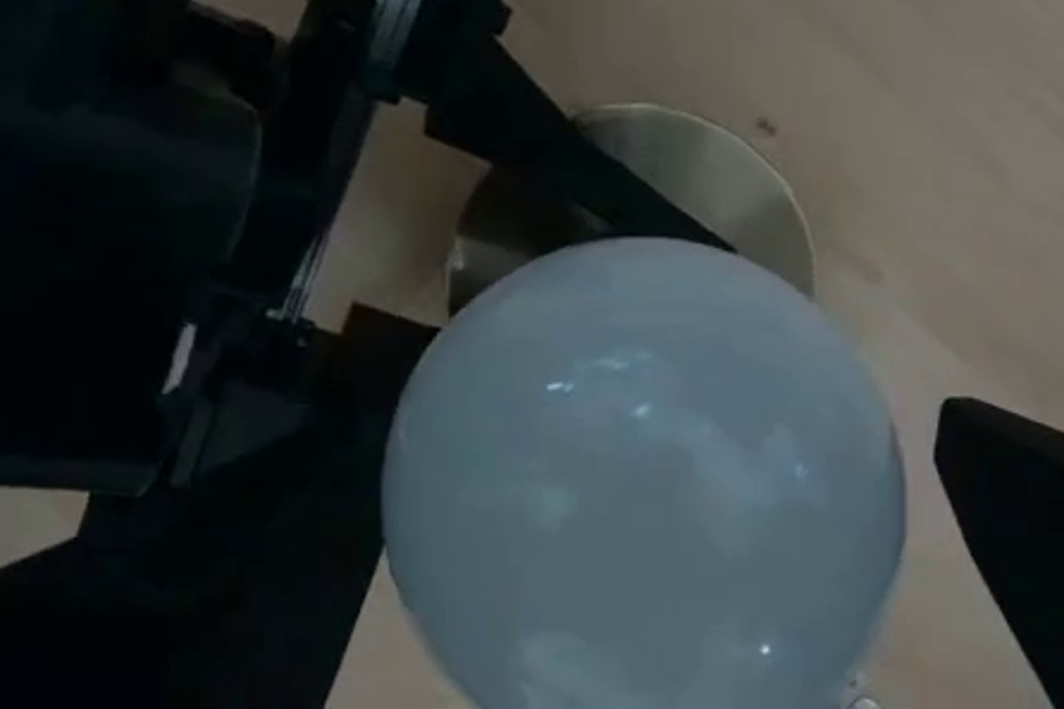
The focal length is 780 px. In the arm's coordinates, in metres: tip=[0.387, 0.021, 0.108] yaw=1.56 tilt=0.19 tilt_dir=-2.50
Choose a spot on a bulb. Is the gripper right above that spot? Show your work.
Bulb: at (645, 473)
Spot straight below the gripper: (669, 414)
Error right in the image ≈ -0.003 m
Error up in the image ≈ 0.004 m
Image right, in the arm's axes = (cos(yaw), sin(yaw)) = (cos(1.56), sin(1.56)) = (0.011, 1.000)
Image up, in the arm's axes = (-sin(yaw), cos(yaw)) = (-1.000, 0.011)
Move = error right × image right + error up × image up = -0.003 × (0.011, 1.000) + 0.004 × (-1.000, 0.011) = (-0.004, -0.003) m
New position = tip + move = (0.387, 0.021) + (-0.004, -0.003) = (0.383, 0.018) m
Length of the move = √((-0.004)² + (-0.003)²) = 0.005 m
Lined up (within 0.02 m)? 0.005 < 0.02, so yes
